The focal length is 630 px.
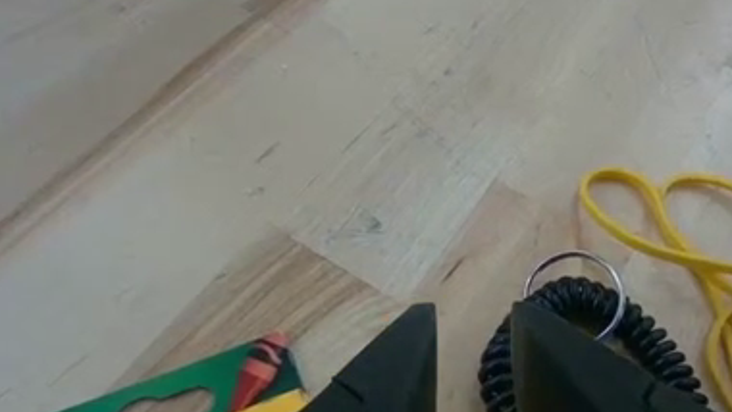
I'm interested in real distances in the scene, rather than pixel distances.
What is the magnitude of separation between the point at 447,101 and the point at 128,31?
10.8 centimetres

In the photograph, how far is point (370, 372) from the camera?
0.252 ft

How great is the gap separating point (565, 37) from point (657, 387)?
16.7 cm

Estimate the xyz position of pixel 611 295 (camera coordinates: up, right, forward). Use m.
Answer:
(-0.021, 0.058, 0.143)

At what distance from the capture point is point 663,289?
0.488 feet

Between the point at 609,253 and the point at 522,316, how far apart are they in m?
0.068

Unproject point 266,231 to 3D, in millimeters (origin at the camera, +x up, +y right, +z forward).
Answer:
(-7, -25, 162)

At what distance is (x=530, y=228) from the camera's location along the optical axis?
161 millimetres

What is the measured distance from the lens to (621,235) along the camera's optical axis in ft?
0.512

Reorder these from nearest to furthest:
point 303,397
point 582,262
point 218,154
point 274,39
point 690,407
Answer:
point 690,407 < point 303,397 < point 582,262 < point 218,154 < point 274,39

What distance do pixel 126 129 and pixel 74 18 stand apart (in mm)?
59

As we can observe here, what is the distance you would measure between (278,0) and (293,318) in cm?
12.5

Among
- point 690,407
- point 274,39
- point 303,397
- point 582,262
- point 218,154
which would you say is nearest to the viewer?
point 690,407

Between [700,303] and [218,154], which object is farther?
[218,154]

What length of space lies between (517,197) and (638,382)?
0.100 meters

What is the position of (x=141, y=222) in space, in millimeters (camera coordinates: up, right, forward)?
(-4, -57, 164)

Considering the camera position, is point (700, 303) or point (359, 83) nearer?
point (700, 303)

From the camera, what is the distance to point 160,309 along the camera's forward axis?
0.486ft

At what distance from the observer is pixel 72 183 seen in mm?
172

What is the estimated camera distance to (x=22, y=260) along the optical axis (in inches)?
6.20

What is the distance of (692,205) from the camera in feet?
0.546

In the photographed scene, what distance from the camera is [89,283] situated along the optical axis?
153 mm

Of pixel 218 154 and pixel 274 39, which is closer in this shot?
pixel 218 154
